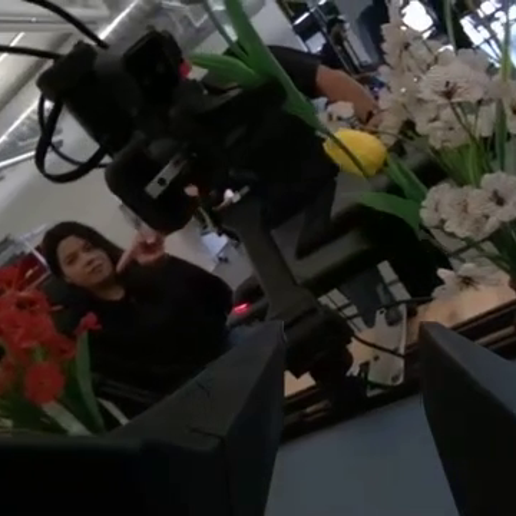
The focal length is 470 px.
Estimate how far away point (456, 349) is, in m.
0.089
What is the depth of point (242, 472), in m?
0.073
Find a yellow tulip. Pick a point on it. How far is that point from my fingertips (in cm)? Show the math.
Where the fingertips would meet: pixel (356, 339), depth: about 10.9 cm
Yellow tulip: pixel (366, 145), depth: about 34.9 cm
Ahead = object depth - fingertip depth = 34.9 - 10.9 = 24.0 cm
Right of the fingertips: about 3.1 cm
Down from the fingertips: about -10.4 cm
Distance = sqrt(ahead^2 + right^2 + down^2) = sqrt(24.0^2 + 3.1^2 + (-10.4)^2) = 26.3 cm
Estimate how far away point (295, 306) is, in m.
0.564
